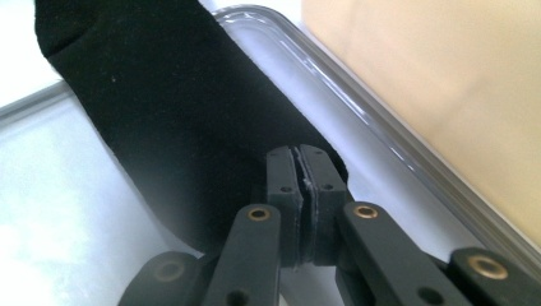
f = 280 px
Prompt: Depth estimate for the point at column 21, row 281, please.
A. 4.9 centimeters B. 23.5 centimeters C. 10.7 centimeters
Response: C

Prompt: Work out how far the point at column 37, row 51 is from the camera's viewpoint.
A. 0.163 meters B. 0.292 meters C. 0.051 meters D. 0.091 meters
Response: A

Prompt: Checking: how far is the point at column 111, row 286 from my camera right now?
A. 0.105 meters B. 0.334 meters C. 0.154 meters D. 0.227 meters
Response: A

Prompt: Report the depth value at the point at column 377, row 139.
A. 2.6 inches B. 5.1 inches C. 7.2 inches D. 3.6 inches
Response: B

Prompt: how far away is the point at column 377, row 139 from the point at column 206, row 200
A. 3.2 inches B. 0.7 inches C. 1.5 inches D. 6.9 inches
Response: A

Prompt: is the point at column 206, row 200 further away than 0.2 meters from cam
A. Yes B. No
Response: B

